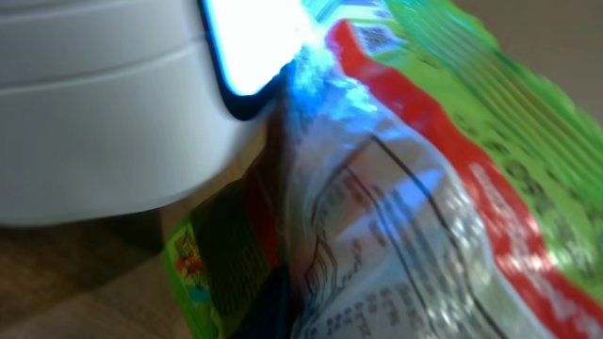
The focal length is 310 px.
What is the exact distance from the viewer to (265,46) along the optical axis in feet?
0.244

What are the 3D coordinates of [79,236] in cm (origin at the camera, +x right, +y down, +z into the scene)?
(-8.3, 2.6, 11.5)

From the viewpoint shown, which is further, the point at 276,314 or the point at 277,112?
the point at 277,112

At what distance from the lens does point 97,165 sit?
59 mm

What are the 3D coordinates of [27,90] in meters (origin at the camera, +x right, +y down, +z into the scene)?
(-0.043, -0.012, 0.048)

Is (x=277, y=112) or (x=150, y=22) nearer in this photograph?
(x=150, y=22)

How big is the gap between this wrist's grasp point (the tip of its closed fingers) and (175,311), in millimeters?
129

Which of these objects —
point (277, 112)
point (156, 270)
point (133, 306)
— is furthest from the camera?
point (156, 270)

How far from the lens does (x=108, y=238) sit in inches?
5.12

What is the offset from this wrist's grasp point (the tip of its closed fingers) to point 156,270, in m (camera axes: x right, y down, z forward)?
(-0.078, 0.021, 0.072)

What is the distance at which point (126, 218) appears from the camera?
0.142 meters

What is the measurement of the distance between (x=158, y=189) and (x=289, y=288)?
0.126 ft

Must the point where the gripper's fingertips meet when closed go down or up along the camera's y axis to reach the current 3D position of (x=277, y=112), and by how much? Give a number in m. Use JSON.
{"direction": "up", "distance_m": 0.051}

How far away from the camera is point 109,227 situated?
0.131 metres

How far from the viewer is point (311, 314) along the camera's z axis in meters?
0.065

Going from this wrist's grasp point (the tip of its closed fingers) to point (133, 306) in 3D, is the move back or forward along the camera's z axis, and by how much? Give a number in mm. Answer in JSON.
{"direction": "forward", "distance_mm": 52}

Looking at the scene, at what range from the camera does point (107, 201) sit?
64mm

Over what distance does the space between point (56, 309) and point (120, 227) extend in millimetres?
40

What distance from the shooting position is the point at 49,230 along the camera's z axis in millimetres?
102

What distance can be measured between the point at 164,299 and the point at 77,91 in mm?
157

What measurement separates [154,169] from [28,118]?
0.022 metres

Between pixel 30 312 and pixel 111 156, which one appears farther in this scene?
pixel 30 312

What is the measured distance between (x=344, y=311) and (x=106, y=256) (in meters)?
0.113

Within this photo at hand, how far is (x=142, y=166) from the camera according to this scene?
62 millimetres

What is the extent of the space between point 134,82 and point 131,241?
11.8 cm

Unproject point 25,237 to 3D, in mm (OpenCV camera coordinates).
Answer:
(-85, 22, 94)

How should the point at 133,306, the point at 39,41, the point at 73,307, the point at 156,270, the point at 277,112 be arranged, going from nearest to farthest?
the point at 39,41 < the point at 277,112 < the point at 73,307 < the point at 133,306 < the point at 156,270
